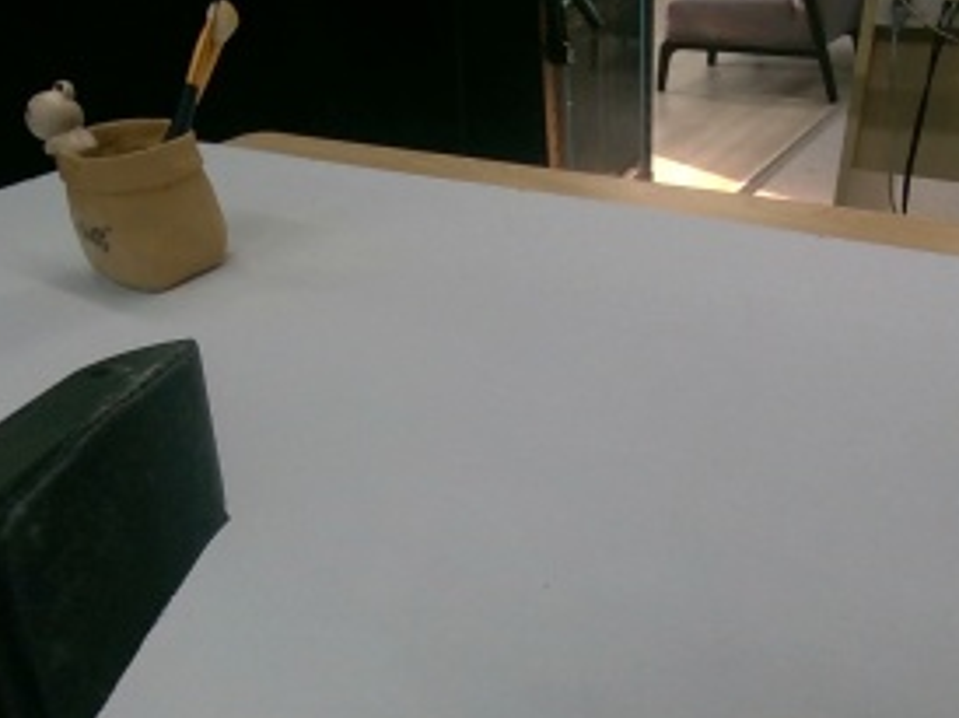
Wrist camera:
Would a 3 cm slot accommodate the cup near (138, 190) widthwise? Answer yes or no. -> no
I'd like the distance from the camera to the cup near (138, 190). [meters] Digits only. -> 0.394
